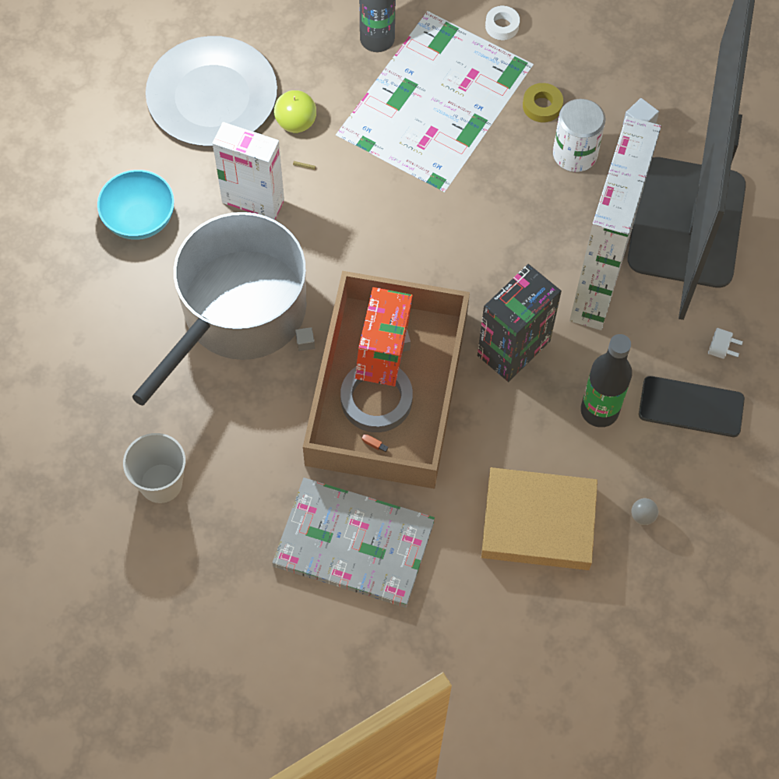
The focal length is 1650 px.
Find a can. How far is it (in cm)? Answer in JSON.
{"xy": [579, 135], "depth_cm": 262.2}
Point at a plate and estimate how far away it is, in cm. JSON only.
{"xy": [210, 88], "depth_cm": 277.7}
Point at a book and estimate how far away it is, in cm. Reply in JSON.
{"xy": [354, 542], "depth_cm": 243.3}
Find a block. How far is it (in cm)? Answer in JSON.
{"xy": [304, 339], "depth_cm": 256.0}
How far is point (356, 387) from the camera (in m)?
2.552
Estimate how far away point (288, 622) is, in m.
2.399
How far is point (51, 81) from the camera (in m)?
2.785
